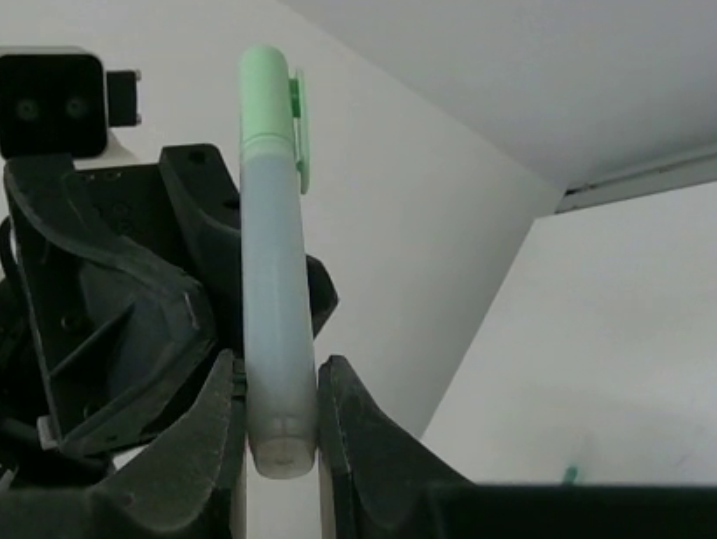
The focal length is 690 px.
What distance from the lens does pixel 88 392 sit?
19.8cm

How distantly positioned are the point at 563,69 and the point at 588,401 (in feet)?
1.026

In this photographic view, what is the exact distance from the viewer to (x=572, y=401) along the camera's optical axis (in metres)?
0.554

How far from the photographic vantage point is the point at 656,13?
0.536 m

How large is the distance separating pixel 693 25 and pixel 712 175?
129 millimetres

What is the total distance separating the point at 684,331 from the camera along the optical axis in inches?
19.31

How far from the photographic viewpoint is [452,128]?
869mm

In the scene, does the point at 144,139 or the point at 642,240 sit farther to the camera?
the point at 144,139

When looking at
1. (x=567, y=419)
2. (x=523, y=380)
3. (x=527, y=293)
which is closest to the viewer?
(x=567, y=419)

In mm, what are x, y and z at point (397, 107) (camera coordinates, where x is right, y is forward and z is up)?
(47, 851, 199)

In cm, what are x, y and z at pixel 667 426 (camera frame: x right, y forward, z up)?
(19.5, 45.5, -10.0)

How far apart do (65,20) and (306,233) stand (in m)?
0.365

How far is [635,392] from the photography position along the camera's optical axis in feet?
1.633

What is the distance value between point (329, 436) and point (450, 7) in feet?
2.081

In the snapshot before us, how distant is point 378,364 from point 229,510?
767 millimetres

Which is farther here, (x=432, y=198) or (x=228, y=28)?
(x=432, y=198)

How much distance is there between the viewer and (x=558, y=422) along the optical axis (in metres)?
0.555

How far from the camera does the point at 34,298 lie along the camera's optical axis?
0.206 metres

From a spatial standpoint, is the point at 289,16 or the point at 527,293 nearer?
the point at 527,293

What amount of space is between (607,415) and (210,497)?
48.5cm

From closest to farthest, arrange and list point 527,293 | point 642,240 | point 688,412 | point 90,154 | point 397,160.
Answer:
point 90,154 < point 688,412 < point 642,240 < point 527,293 < point 397,160

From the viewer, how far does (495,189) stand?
0.883m

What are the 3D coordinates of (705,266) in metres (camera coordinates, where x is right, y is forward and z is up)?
(0.246, 0.510, 0.002)
